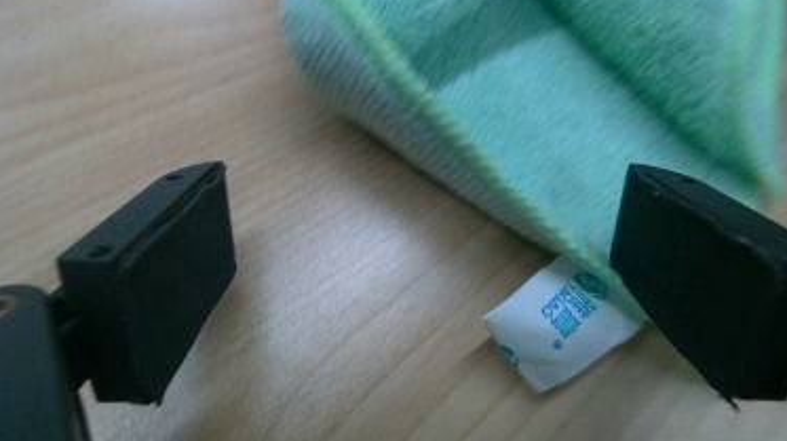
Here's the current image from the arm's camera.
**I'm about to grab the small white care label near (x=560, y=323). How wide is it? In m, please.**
About 0.026 metres across.

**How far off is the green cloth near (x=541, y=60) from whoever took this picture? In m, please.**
It's 0.130 metres away.

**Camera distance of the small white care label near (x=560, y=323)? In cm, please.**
About 10.1 centimetres from the camera.

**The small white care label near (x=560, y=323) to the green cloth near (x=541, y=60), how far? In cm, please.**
I'd say 7.3 centimetres.

